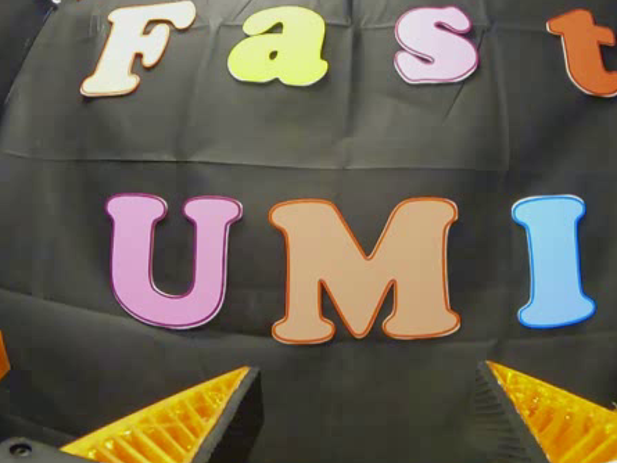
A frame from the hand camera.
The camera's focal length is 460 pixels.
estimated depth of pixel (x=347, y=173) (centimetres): 92.9
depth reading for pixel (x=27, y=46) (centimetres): 92.4
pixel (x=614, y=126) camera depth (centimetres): 89.2
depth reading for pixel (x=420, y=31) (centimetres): 99.1
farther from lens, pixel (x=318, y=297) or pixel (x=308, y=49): pixel (x=308, y=49)
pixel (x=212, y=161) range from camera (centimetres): 95.3
